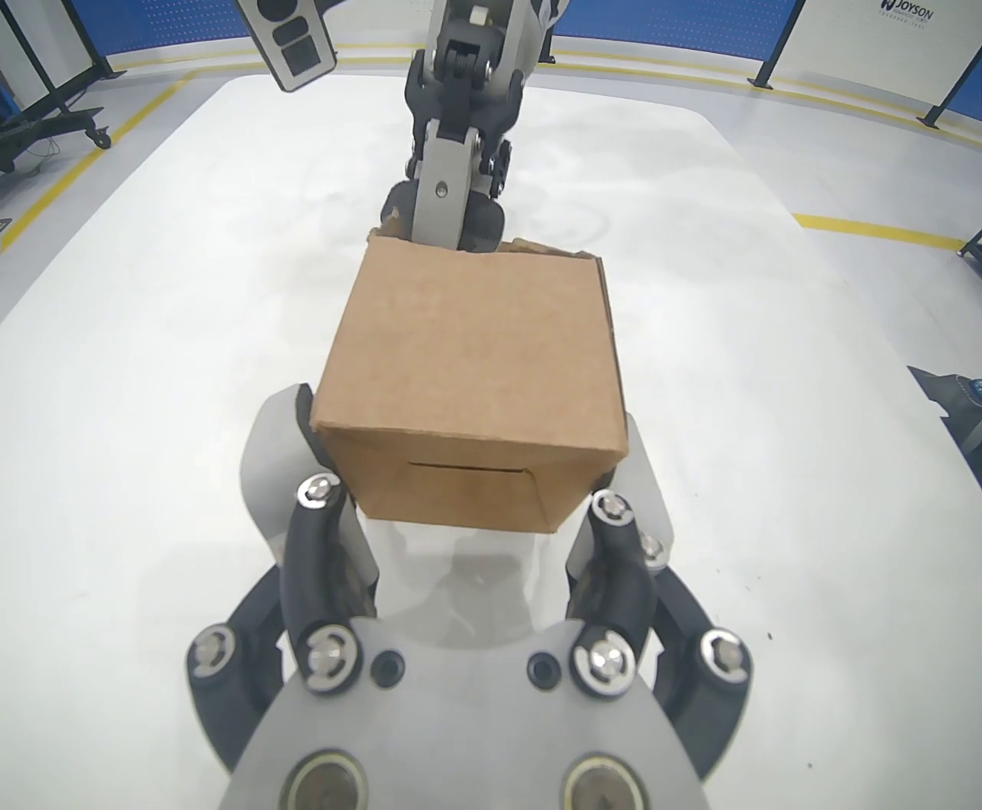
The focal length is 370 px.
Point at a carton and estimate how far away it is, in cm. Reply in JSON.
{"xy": [476, 346], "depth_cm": 9.9}
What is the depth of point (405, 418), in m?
0.086
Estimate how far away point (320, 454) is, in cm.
9.4
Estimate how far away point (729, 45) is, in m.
2.154
